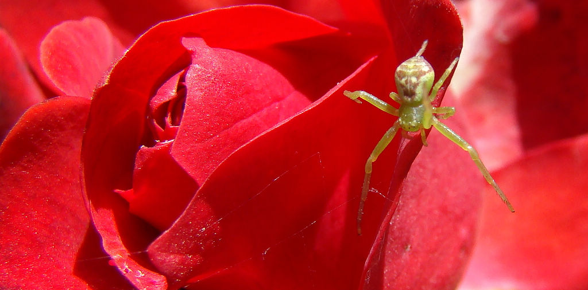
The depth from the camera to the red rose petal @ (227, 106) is 6.9 centimeters.
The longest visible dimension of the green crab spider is 1.7 centimeters.
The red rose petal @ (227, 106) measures 1.1 centimeters across.
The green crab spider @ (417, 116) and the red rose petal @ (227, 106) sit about 1.9 centimeters from each other.
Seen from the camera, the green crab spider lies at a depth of 7.9 centimeters.
